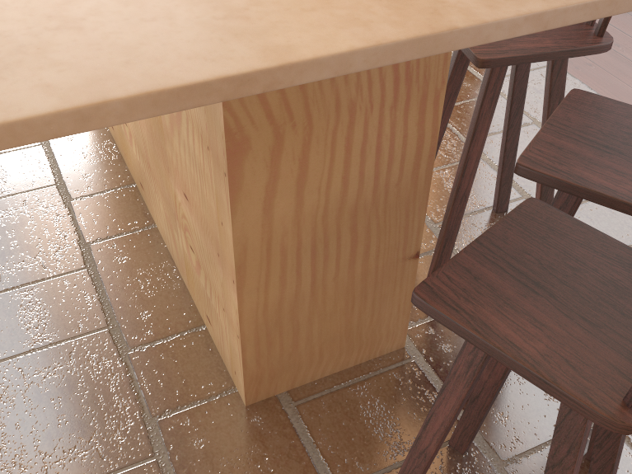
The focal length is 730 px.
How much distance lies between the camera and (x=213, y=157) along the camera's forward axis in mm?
1634

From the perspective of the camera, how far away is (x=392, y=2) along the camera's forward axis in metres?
1.20

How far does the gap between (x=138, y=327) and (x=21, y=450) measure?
510 millimetres

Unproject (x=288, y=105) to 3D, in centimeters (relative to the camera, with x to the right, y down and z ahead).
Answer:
(-6, -27, 152)

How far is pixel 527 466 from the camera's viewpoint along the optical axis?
1971 millimetres

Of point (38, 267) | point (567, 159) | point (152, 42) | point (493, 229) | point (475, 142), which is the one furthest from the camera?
point (38, 267)

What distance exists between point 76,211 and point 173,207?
0.67 metres

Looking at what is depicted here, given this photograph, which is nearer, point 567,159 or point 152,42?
point 152,42

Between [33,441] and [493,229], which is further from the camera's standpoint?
[33,441]

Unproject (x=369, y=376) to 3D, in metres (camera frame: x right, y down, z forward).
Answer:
(0.16, 0.42, 2.19)

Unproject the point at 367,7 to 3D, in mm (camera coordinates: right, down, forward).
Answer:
(82, -366, 1183)

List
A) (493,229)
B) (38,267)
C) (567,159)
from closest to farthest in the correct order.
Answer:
(493,229)
(567,159)
(38,267)

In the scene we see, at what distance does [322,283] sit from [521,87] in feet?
3.28

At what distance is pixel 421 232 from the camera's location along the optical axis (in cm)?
197

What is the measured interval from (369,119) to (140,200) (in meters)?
1.42

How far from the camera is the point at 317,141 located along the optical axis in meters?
1.61

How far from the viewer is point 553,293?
4.17 feet

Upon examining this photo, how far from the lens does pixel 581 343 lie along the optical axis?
1187mm

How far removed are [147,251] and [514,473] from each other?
143 cm

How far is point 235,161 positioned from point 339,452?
2.97 ft

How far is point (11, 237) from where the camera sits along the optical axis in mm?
2637

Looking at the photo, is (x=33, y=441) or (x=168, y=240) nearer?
(x=33, y=441)

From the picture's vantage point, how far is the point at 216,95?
1019 mm
